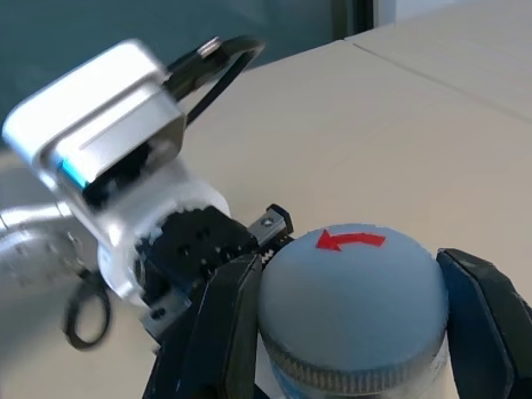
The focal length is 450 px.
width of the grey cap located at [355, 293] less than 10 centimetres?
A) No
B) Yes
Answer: B)
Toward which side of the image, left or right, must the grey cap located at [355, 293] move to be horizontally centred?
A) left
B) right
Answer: A)
